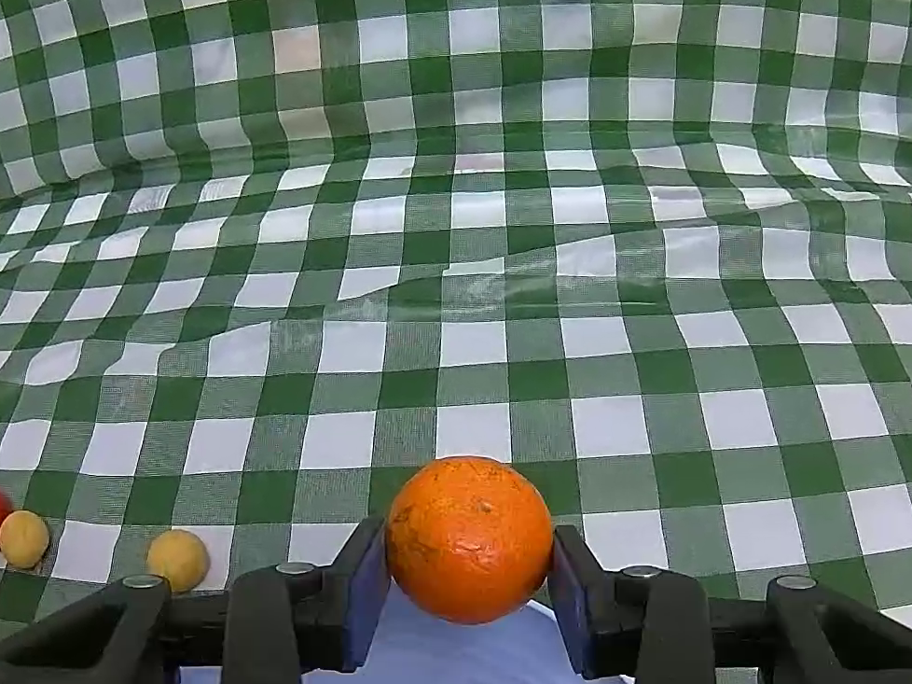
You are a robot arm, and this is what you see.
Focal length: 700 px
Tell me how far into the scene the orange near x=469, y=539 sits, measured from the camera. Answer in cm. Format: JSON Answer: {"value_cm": 13.2}
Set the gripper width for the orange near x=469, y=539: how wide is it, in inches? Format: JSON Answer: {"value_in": 1.4}
